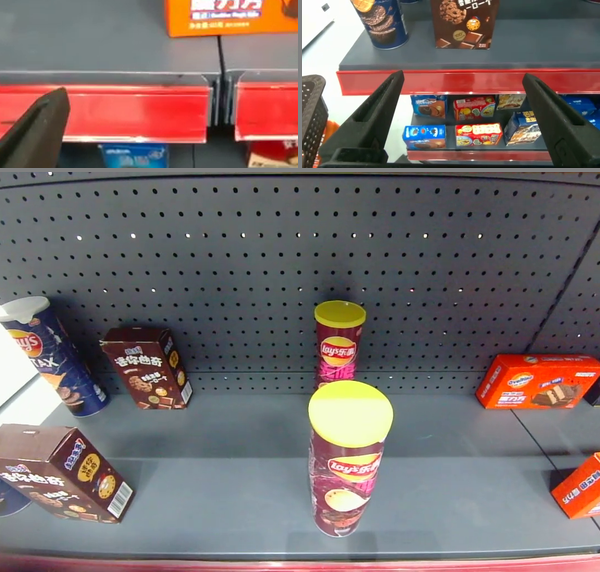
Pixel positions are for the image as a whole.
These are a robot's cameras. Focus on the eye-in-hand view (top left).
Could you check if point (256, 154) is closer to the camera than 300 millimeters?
Nope
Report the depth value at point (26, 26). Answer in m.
0.28 meters
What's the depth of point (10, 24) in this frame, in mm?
285 millimeters
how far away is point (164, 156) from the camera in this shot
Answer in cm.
55 centimeters
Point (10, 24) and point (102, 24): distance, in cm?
7 centimeters
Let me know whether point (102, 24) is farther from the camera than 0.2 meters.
Yep
